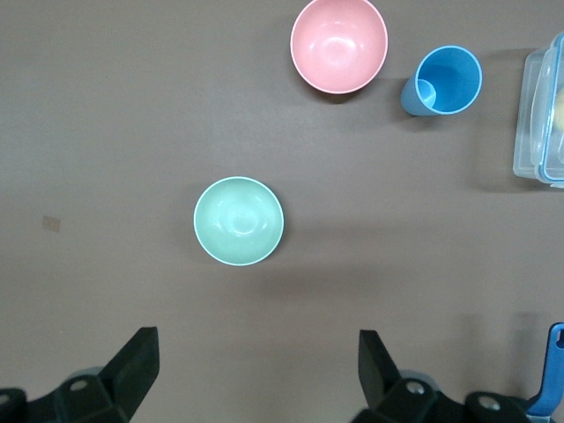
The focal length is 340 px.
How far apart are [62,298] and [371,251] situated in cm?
53.6

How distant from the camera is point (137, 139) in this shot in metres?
0.55

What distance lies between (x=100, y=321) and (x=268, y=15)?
578 millimetres

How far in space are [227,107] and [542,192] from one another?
520 millimetres

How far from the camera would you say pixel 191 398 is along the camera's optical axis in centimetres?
60.3

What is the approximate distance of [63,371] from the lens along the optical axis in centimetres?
60.3

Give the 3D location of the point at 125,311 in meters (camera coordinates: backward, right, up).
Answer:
(-0.586, -0.274, -0.171)

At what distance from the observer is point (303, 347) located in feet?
1.92

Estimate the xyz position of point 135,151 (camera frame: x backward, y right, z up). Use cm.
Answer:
(-55.0, -24.1, 10.0)

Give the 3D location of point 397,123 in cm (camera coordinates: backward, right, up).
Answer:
(-53.3, 17.7, 14.0)

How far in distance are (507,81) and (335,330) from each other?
48.1cm

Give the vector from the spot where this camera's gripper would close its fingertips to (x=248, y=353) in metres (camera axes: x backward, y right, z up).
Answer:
(-0.425, -0.052, -0.185)

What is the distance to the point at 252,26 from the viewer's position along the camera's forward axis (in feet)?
1.71

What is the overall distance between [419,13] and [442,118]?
16.1 centimetres

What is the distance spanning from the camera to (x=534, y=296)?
56.2 cm

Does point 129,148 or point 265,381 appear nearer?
point 129,148

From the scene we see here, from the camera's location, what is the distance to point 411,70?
52.3 cm

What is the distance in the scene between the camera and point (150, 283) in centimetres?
57.9

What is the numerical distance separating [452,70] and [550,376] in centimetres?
45.8

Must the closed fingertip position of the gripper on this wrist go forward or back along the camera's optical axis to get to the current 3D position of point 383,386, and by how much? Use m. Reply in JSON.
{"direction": "back", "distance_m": 0.051}

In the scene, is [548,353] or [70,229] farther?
[70,229]

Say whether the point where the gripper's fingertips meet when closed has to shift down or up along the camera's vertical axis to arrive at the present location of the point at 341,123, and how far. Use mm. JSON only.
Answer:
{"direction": "up", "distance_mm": 200}

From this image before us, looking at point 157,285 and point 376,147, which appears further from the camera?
point 157,285

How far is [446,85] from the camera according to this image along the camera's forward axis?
49.2cm

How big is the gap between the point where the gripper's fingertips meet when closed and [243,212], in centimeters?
39.7
